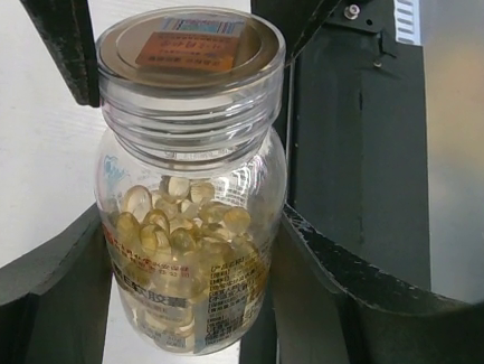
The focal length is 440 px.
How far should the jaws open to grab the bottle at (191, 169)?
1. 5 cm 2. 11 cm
1
